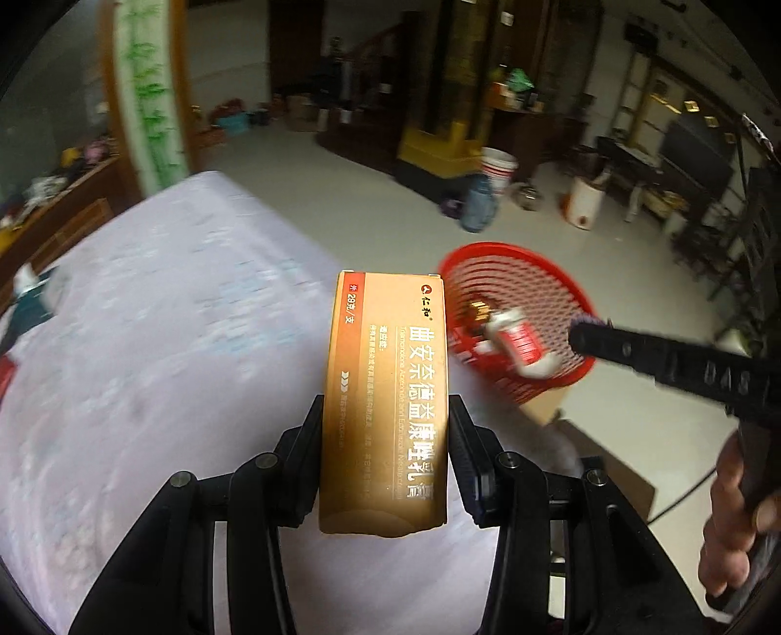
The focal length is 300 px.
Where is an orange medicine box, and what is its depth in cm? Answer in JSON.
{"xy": [383, 468], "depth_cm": 9.4}
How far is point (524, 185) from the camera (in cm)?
208.9
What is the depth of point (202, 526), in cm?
5.6
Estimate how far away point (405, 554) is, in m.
0.17
